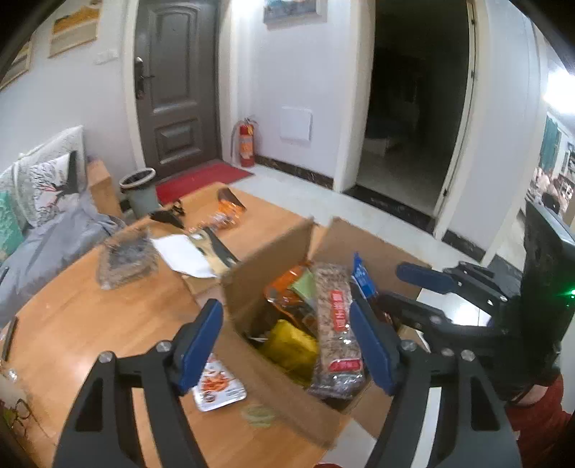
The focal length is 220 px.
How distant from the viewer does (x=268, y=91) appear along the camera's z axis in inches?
62.91

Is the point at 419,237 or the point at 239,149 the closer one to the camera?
the point at 419,237

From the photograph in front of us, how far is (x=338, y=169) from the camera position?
5.280 feet

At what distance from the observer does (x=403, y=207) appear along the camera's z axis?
62.46 inches

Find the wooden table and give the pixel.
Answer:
[90,317]

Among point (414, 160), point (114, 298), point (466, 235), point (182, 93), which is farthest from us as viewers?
point (414, 160)

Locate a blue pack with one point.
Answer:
(361, 277)

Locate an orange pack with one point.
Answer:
(284, 288)

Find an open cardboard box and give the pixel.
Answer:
(273, 374)

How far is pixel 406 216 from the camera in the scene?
148.6cm

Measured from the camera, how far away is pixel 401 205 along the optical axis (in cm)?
160.7

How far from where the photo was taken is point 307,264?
0.939 ft

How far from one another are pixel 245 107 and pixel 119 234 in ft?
6.217

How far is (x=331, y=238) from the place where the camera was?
0.925 ft

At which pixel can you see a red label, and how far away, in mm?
[336,324], 197 mm

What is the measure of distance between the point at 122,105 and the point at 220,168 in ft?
3.890

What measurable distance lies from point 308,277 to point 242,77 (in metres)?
2.161

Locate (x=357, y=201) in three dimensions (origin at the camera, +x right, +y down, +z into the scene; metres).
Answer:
(0.543, -0.318, 1.603)

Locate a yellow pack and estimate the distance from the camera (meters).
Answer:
(291, 346), 0.197 meters

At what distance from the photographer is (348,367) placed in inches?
6.59

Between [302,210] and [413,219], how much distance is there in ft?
2.808

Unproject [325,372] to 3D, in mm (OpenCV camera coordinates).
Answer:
(34, 113, 167)

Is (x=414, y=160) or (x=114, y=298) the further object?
(x=414, y=160)
